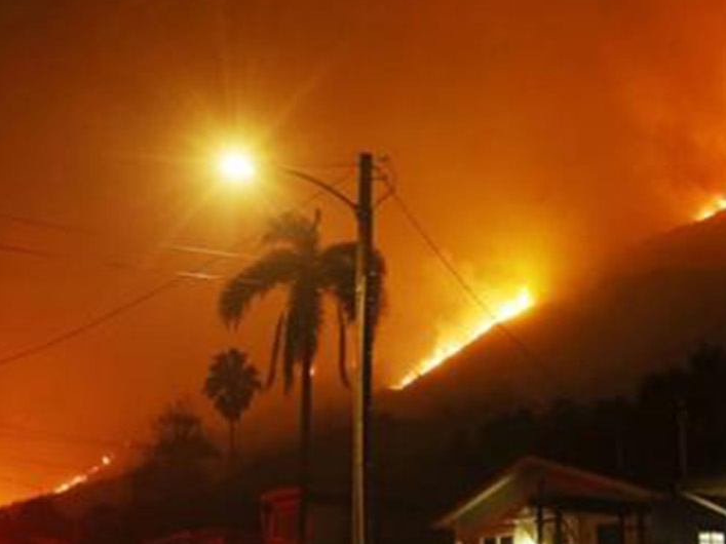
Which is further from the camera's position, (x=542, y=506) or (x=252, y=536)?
(x=252, y=536)

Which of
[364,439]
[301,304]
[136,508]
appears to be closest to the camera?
[364,439]

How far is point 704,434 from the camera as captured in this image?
35.3m

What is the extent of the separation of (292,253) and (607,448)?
2038 centimetres

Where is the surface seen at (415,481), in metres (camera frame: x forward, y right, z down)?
(56.86, 2.44, 9.79)

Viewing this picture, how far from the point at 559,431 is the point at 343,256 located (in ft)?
126

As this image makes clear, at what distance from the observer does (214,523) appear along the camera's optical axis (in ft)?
193

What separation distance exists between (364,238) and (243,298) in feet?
67.6

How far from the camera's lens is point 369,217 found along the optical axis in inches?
844

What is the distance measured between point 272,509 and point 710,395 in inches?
1004

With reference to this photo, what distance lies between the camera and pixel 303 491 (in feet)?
136

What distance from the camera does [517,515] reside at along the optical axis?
32.0m

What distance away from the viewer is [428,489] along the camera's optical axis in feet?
175

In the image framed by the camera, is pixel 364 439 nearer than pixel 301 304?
Yes

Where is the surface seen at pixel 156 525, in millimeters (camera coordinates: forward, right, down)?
(64402, -10872, 13342)

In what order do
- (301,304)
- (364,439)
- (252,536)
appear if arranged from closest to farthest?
(364,439)
(301,304)
(252,536)

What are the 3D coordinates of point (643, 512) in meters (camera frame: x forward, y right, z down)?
(29.84, 6.88, 5.91)

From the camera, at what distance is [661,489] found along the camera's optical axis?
30.3 metres

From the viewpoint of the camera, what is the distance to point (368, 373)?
2076 cm

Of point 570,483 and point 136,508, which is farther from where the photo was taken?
point 136,508

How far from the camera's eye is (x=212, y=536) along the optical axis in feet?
176

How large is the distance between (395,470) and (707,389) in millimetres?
16935

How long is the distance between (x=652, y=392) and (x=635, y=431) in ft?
27.7
